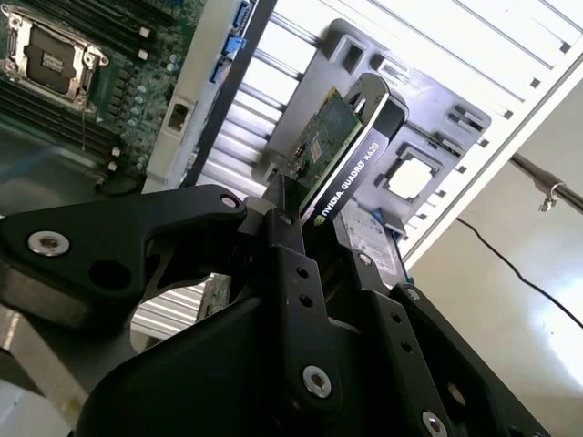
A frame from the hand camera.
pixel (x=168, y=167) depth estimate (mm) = 270
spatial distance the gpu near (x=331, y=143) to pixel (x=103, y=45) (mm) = 337
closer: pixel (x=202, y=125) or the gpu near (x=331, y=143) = gpu near (x=331, y=143)
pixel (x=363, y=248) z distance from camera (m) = 0.388
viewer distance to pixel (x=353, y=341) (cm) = 8.6
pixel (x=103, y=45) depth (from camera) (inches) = 14.1
